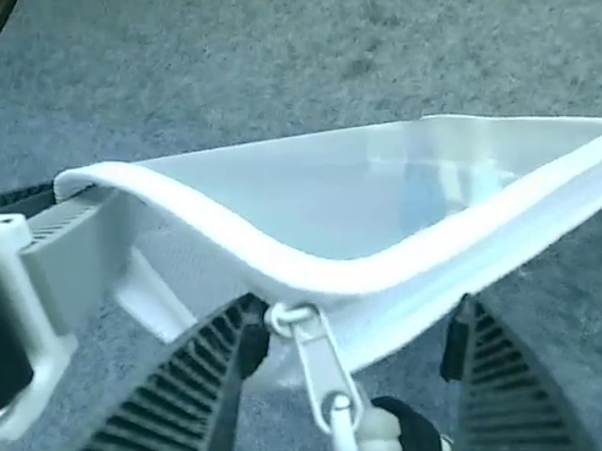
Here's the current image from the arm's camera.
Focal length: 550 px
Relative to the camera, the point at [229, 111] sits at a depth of 418 mm.
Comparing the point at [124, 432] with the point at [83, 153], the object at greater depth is the point at [83, 153].
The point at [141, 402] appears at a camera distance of 95 mm.
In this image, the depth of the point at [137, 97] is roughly 473 mm.
